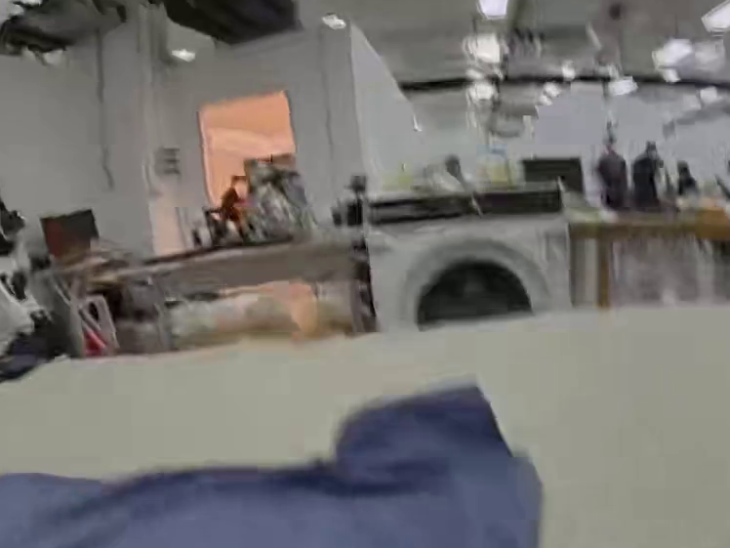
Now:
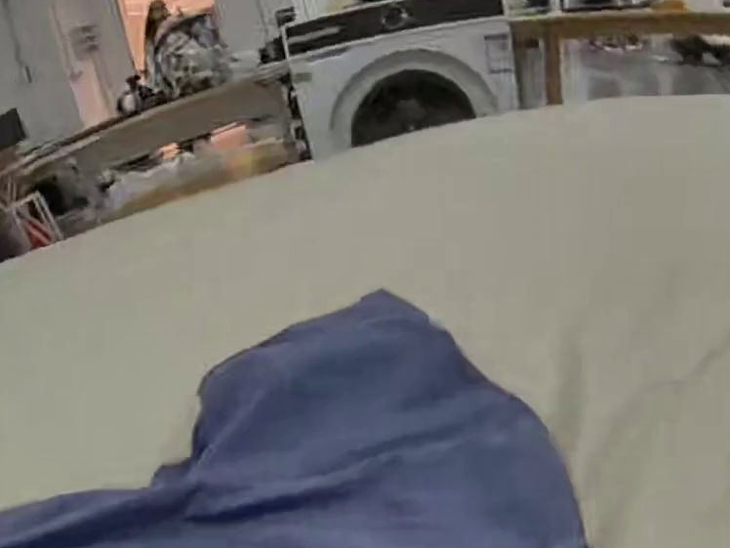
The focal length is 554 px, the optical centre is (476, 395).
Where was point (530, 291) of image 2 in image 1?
[584, 480]
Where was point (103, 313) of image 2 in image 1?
[192, 436]
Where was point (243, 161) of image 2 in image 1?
[307, 314]
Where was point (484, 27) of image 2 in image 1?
[545, 224]
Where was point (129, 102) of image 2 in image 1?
[205, 234]
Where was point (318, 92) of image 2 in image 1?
[391, 267]
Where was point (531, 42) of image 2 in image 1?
[586, 242]
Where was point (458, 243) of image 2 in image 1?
[522, 432]
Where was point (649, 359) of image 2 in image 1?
[680, 542]
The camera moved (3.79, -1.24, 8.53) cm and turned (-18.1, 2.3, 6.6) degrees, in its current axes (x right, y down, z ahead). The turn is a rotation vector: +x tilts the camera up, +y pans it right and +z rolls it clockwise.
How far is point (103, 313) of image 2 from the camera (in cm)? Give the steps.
In image 1: (192, 436)
Lens distortion: too large to triangulate
Estimated depth ≈ 55.1 cm
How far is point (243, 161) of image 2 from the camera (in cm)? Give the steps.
In image 1: (307, 314)
Lens distortion: too large to triangulate
Estimated depth ≈ 177.6 cm
